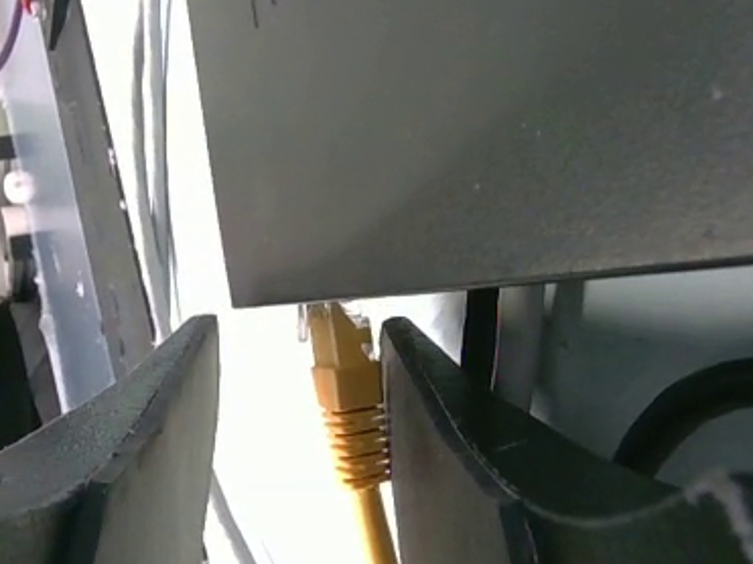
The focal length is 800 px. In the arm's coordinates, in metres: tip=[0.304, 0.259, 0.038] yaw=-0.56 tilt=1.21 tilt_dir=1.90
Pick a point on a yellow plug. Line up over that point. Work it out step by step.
Yellow plug: pixel (341, 384)
Spot straight below the gripper: (304, 334)
Error right in the picture: about 0.015 m
Error up in the picture: about -0.005 m
Picture right, in the arm's axes = (cos(yaw), sin(yaw)) = (cos(-0.56), sin(-0.56)) = (0.847, -0.531)
Picture up, in the arm's axes = (-sin(yaw), cos(yaw)) = (0.531, 0.847)
Move = error right * picture right + error up * picture up = 0.015 * (0.847, -0.531) + (-0.005) * (0.531, 0.847) = (0.010, -0.012) m
Target = tip + move = (0.304, 0.259) + (0.010, -0.012) = (0.314, 0.247) m
Length of the move = sqrt(0.010^2 + (-0.012)^2) = 0.016 m
Lined up before the move (within 0.02 m)? 0.016 < 0.02, so yes
